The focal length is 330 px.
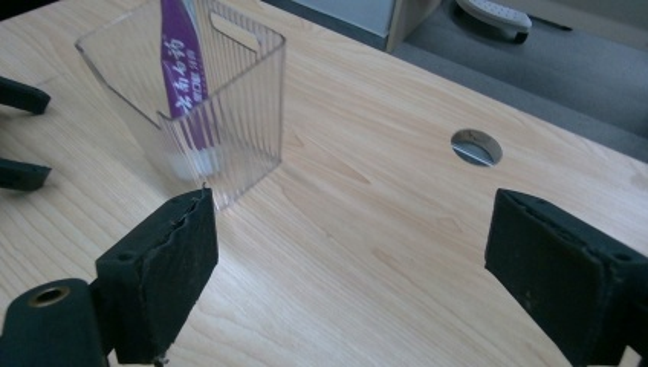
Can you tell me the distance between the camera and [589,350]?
63 millimetres

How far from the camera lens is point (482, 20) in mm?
1553

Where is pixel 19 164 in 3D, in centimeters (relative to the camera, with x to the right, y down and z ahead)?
(-22.6, -1.4, 24.5)

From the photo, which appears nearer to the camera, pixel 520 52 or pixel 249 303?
pixel 249 303

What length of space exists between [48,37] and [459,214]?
19.59 inches

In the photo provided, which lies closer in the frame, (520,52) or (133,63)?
(133,63)

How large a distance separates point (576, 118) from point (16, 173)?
1.597 m

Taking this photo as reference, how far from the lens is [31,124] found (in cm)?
30.8

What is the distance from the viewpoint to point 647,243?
0.271m

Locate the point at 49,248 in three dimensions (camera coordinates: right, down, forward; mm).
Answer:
(-198, 47, 238)

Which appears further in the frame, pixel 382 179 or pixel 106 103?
pixel 106 103

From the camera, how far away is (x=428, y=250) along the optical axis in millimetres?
256

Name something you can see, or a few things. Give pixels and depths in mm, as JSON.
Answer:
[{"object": "container", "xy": [222, 115], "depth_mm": 199}]

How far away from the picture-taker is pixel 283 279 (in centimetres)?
23.6

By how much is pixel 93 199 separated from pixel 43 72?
0.197 m

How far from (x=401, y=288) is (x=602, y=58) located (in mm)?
1898

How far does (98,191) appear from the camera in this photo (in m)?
0.269

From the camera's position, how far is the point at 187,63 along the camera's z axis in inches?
9.27
